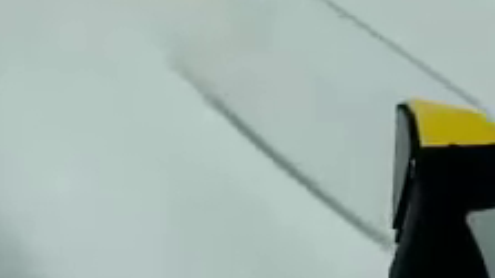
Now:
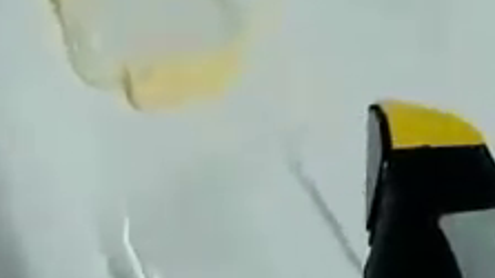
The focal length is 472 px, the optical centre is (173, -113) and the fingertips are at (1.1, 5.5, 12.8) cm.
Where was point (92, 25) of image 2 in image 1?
out of view
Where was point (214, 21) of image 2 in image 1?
out of view
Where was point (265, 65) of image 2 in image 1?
out of view
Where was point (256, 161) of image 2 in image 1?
out of view
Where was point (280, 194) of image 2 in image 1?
[308, 16]
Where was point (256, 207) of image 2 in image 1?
[295, 27]
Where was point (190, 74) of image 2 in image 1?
out of view
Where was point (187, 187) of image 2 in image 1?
[236, 25]
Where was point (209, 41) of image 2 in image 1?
out of view
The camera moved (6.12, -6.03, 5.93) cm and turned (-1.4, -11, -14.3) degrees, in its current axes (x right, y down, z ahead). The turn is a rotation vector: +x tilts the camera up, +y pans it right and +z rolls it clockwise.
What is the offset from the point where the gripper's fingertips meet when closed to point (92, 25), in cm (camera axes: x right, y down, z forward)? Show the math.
Match in image 1: out of view, so can't triangulate
Depth ≈ 26.8 cm
Right of the camera ≈ -4.8 cm
Down from the camera ≈ 8.2 cm
From the fingertips = (right, down, depth) - fingertips = (-4.8, 8.2, 26.8) - (1.1, 5.5, 12.8) = (-5.9, 2.7, 14.0) cm
Between the fingers? no
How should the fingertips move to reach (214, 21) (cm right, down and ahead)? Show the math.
Match in image 1: out of view, so can't triangulate
Depth ≈ 28.8 cm
Right of the camera ≈ 2.6 cm
Down from the camera ≈ 8.4 cm
From the fingertips = (right, down, depth) - fingertips = (2.6, 8.4, 28.8) - (1.1, 5.5, 12.8) = (1.5, 2.9, 16.0) cm
Between the fingers? no
